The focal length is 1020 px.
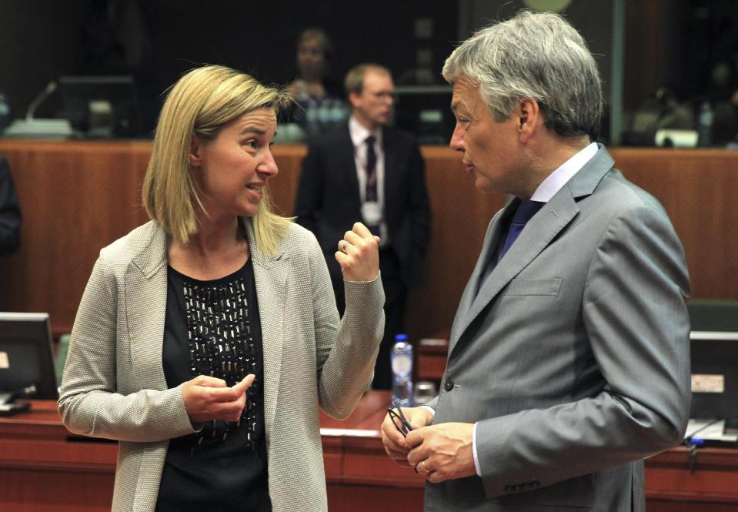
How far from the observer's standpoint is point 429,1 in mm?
8719

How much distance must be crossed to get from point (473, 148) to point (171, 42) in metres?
7.91

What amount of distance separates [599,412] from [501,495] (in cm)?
23

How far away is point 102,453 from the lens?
123 inches

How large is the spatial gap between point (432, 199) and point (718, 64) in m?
4.09

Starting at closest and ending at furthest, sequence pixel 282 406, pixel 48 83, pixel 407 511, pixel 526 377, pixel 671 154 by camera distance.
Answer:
pixel 526 377
pixel 282 406
pixel 407 511
pixel 671 154
pixel 48 83

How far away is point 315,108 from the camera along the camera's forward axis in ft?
19.6

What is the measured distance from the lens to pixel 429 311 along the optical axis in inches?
220

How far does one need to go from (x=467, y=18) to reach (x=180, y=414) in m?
5.16

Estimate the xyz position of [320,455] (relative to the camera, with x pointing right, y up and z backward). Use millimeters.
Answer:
(-95, -391, -2000)

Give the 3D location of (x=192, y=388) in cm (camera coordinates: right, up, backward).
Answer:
(-31, -23, -181)

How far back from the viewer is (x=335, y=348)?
1941 millimetres

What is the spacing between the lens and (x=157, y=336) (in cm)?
191

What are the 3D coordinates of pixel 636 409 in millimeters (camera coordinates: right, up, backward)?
(391, -223, -1487)

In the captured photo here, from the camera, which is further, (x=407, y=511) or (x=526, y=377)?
(x=407, y=511)

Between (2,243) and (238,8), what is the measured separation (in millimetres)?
4631

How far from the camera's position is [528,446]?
1553mm

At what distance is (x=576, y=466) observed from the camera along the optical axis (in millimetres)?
1542

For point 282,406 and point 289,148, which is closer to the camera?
point 282,406

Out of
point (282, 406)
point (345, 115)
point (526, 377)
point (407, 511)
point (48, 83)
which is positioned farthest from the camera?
point (48, 83)

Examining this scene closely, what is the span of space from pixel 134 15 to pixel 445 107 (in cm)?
418

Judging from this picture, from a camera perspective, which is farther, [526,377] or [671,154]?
[671,154]

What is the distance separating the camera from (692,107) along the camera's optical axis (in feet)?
18.9
